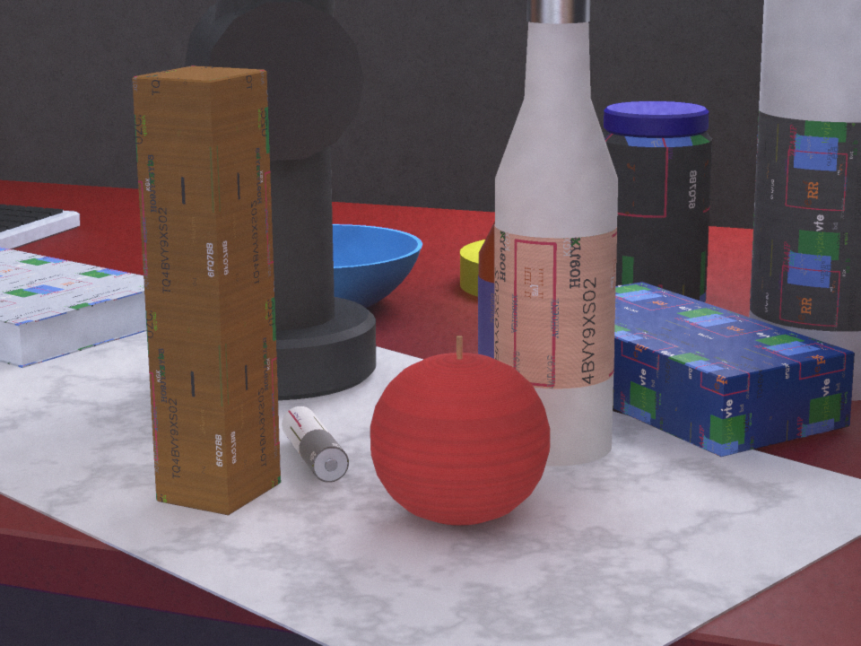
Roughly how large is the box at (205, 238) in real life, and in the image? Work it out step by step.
True size ≈ 20.2 cm
Edge pixels: (199, 66), (215, 512)
Size in the image = sqrt((215 - 199)^2 + (512 - 66)^2) = 446 px
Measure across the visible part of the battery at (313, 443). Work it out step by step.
True size ≈ 1.7 cm
Edge pixels: (300, 454), (329, 433)
Size in the image = sqrt((329 - 300)^2 + (454 - 433)^2) = 36 px
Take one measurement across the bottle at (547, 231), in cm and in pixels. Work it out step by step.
True size ≈ 5.8 cm
Edge pixels: (495, 231), (616, 233)
Size in the image = sqrt((616 - 495)^2 + (233 - 231)^2) = 121 px
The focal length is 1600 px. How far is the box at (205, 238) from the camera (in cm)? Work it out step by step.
Depth = focal length * true size / size in the image = 1600 * 20.2 / 446 = 72.5 cm
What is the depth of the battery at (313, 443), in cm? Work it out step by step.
Depth = focal length * true size / size in the image = 1600 * 1.7 / 36 = 75.6 cm
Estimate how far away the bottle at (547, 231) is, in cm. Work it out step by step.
Depth = focal length * true size / size in the image = 1600 * 5.8 / 121 = 76.7 cm
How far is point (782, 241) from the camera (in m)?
0.88
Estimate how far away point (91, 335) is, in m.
1.00
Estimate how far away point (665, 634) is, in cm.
61.5
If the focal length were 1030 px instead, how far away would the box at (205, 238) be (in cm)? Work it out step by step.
Depth = focal length * true size / size in the image = 1030 * 20.2 / 446 = 46.7 cm
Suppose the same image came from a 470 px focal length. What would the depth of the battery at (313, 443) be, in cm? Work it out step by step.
Depth = focal length * true size / size in the image = 470 * 1.7 / 36 = 22.2 cm
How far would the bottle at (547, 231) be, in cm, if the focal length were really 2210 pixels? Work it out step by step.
Depth = focal length * true size / size in the image = 2210 * 5.8 / 121 = 105.9 cm
